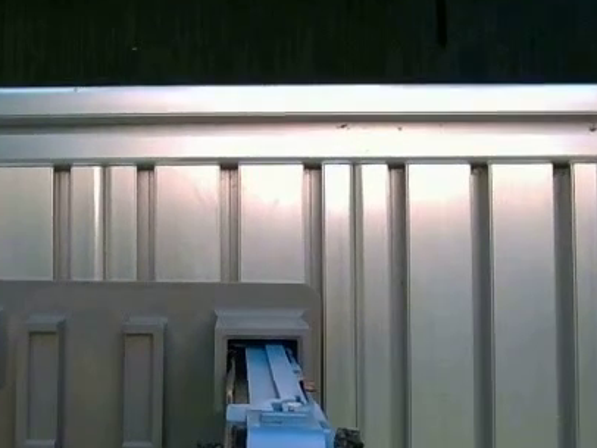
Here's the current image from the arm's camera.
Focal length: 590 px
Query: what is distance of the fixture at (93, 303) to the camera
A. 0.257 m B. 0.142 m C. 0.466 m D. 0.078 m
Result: A.
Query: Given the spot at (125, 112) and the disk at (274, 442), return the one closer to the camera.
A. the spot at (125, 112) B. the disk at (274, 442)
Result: B.
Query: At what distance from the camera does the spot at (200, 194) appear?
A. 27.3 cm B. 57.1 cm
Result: A.
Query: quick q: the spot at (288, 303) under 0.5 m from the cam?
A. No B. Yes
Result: B.
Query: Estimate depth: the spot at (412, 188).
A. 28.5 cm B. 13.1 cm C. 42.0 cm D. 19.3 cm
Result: A.
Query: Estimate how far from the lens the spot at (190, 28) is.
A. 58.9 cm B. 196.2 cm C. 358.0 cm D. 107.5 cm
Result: D.
